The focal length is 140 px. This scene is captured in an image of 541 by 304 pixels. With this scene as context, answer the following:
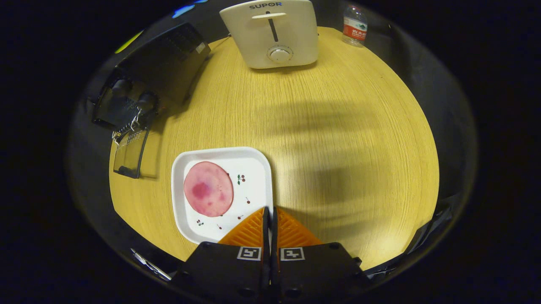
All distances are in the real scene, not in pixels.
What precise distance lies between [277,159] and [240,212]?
82 mm

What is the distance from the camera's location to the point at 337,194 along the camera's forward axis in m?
0.124

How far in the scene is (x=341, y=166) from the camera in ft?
0.432

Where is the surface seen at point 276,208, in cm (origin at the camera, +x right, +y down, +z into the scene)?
(0.2, 6.3, 12.8)

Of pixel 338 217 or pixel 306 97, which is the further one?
pixel 306 97

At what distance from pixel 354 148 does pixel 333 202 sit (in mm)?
72

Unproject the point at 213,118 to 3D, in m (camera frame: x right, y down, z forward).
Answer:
(-0.091, -0.061, 0.182)

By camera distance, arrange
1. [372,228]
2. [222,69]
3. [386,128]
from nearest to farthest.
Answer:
[372,228] < [386,128] < [222,69]

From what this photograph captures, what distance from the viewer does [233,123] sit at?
173 millimetres

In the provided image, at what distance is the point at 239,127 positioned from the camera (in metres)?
0.169

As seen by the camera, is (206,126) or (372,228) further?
(206,126)

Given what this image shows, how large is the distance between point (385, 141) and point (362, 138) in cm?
3.7

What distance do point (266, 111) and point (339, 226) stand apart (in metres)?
0.181

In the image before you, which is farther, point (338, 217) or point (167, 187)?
point (167, 187)

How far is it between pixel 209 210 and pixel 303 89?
225 mm

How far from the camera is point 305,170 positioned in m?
0.138

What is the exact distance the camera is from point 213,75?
0.221 meters

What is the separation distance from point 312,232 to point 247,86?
24.6 centimetres

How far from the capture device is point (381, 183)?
0.115 meters

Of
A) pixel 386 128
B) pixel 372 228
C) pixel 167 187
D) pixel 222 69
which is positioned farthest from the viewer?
pixel 222 69

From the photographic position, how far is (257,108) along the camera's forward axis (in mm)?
173

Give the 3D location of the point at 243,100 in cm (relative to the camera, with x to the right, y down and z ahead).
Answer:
(-4.6, -9.1, 18.2)

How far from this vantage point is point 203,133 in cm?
17.8
